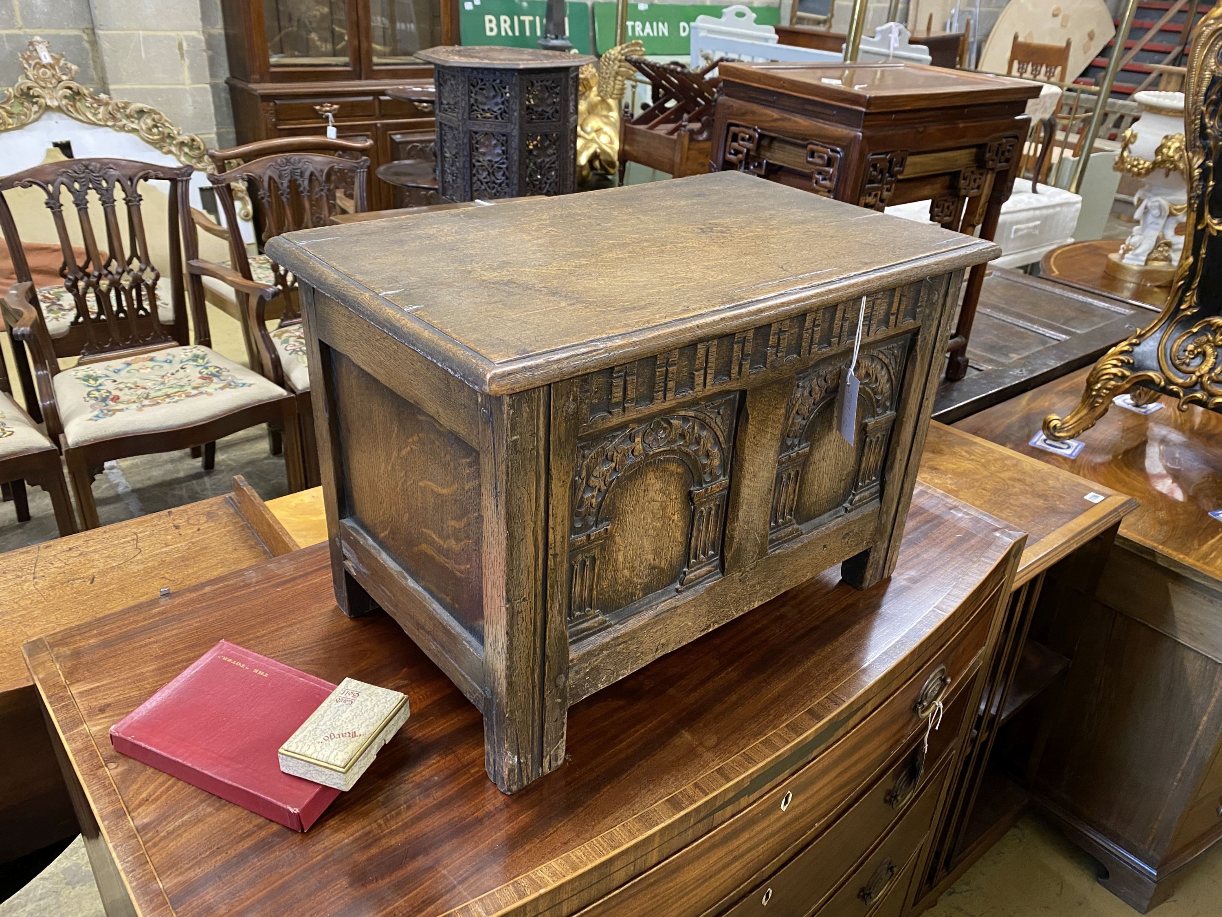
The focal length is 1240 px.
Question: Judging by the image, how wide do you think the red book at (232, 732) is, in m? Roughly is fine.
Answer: 0.15 m

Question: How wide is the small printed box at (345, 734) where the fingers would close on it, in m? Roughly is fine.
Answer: 0.08 m

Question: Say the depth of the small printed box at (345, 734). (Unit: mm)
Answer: 1273 mm

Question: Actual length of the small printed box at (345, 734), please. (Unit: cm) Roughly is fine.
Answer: 14 cm

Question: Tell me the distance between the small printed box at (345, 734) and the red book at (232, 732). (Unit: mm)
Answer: 133 mm

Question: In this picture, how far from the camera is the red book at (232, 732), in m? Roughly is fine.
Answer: 1.31 m

